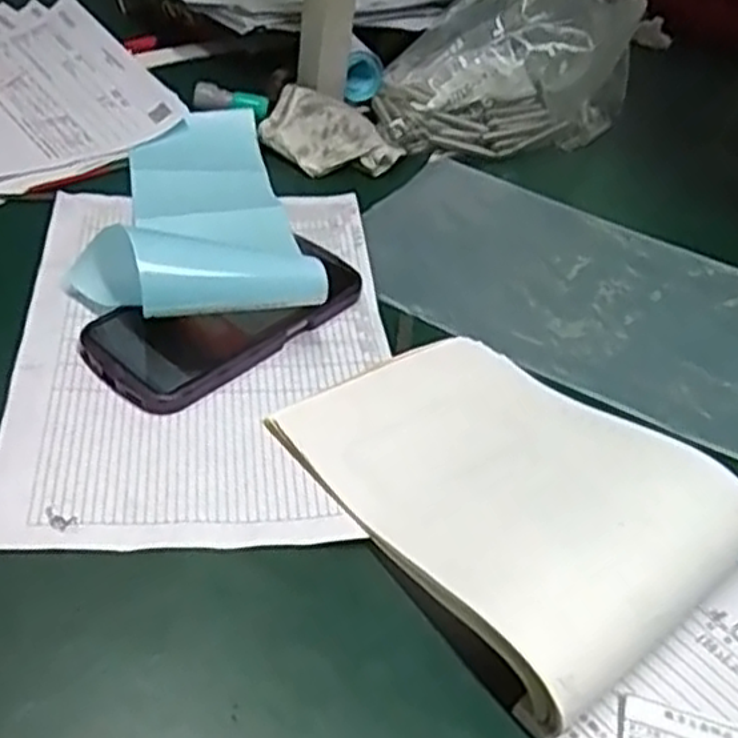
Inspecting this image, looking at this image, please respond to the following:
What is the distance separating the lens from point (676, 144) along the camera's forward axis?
0.939m

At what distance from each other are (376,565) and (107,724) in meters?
0.130

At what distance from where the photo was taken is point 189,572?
1.281 ft

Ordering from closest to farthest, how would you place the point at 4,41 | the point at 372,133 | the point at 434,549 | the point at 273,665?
1. the point at 273,665
2. the point at 434,549
3. the point at 372,133
4. the point at 4,41

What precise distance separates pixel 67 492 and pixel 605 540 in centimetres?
24.6

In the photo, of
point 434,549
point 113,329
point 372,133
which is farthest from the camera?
point 372,133

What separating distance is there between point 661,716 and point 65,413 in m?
0.307

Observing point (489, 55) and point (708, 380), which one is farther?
point (489, 55)

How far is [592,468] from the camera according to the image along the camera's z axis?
1.428 ft

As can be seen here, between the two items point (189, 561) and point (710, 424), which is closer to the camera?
point (189, 561)

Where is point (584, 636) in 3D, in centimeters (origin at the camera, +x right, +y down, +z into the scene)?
(8.4, 10.5, 36.2)

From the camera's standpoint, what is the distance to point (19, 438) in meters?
0.432

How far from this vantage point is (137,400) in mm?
463

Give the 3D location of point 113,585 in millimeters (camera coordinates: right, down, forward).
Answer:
(-111, 94, 381)

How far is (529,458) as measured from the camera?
443 mm

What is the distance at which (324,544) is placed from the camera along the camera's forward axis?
1.346ft

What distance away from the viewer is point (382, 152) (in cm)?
68.0

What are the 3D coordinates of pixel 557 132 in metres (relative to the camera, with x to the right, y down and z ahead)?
(0.160, -0.202, 0.753)

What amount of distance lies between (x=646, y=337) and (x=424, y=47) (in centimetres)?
33.0

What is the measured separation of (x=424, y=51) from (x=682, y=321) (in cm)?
32.2

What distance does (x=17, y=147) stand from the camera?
2.074 feet

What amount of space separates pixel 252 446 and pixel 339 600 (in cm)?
10.1

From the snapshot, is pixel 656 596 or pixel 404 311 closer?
pixel 656 596
